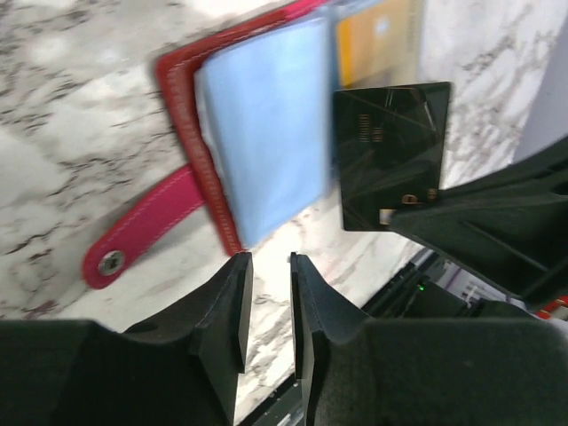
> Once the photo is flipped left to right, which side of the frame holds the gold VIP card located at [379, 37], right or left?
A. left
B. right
A
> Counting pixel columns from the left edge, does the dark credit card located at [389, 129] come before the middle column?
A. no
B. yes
A
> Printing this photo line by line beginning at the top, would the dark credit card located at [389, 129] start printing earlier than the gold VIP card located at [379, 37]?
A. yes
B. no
B
